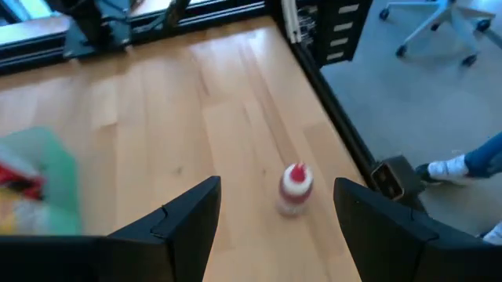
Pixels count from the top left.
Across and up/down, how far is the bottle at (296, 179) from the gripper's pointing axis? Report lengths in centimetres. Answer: The gripper should go 3.1 centimetres to the right and 6.0 centimetres down.
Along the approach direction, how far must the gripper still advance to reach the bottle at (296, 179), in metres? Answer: I'd say 0.121 metres.
